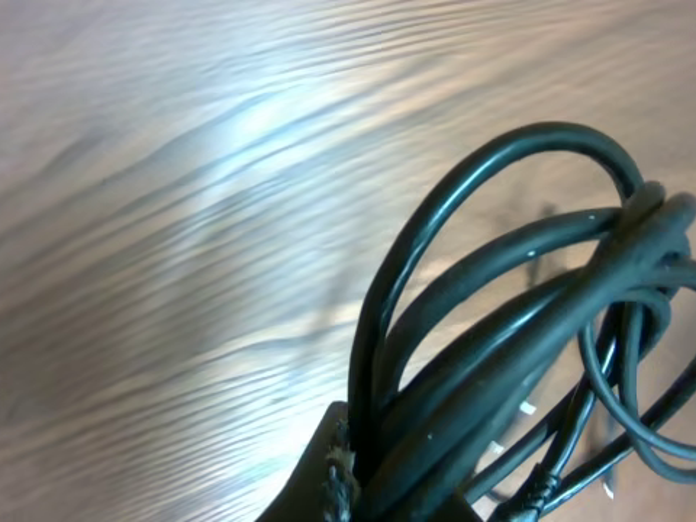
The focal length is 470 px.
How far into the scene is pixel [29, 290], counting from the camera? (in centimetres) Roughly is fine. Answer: 23 centimetres.
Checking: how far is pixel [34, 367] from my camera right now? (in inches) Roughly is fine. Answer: 9 inches.
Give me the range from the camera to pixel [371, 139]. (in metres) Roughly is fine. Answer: 0.27 metres.
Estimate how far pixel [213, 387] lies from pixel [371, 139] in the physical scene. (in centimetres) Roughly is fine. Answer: 16 centimetres.
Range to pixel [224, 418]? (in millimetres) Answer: 259 millimetres.
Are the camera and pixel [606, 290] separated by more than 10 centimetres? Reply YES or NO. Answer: NO.
